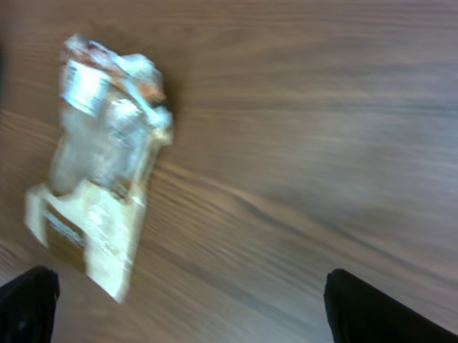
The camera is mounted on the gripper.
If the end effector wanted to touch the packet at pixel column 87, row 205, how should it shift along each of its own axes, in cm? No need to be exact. left by 10, then down by 8, then forward by 17
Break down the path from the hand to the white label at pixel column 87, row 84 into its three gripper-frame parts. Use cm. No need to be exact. left by 10, then up by 2, then forward by 22
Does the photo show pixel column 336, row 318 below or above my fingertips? below
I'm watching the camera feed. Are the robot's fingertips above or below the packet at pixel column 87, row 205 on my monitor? below
